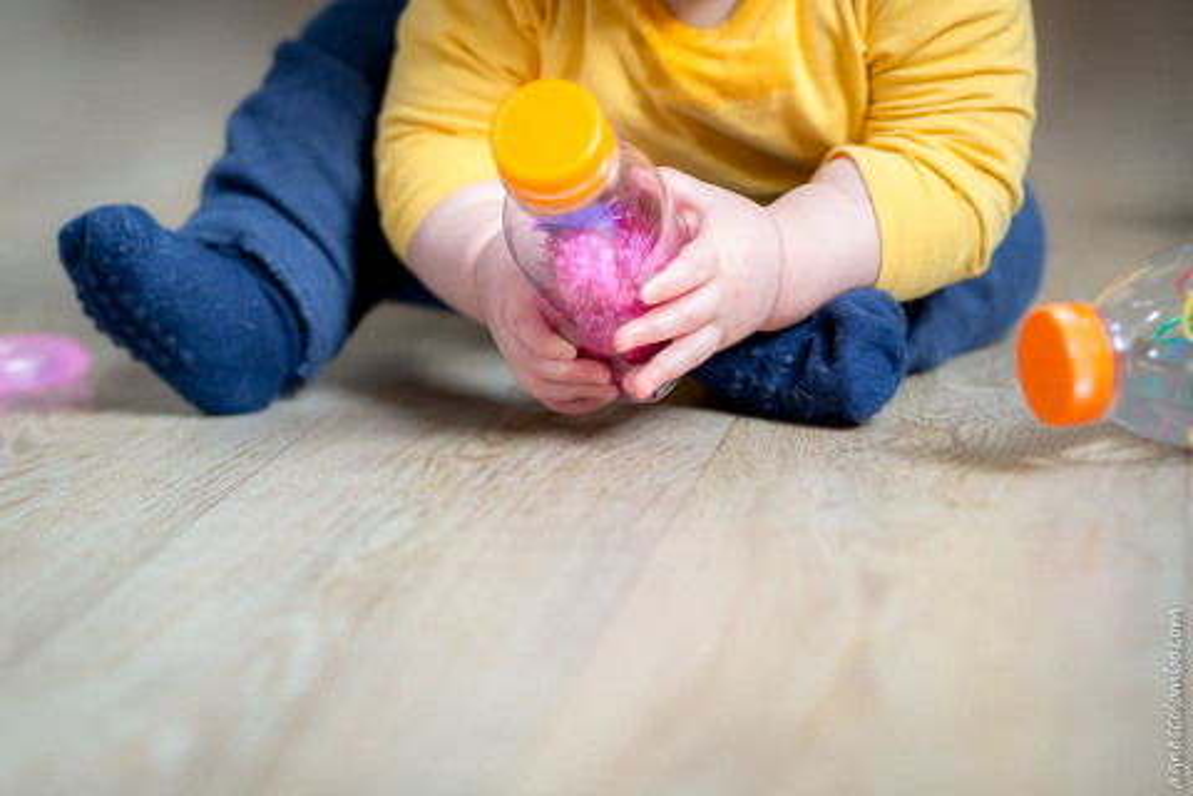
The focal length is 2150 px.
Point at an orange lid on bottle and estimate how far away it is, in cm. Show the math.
Position in the image: (553, 143)
Endpoints: (530, 83), (572, 202)
Apparent span = sqrt((572 - 530)**2 + (202 - 83)**2) = 126 px
Actual span ~ 4.0 cm
Depth = focal length * actual span / apparent span = 2150 * 4.0 / 126 = 68.3 cm
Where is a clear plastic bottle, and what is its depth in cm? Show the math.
Position in the image: (582, 215)
Endpoints: (538, 80), (657, 396)
Apparent span = sqrt((657 - 538)**2 + (396 - 80)**2) = 338 px
Actual span ~ 11.4 cm
Depth = focal length * actual span / apparent span = 2150 * 11.4 / 338 = 72.5 cm
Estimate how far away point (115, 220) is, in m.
0.826
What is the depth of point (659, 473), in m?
0.769
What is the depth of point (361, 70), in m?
0.995
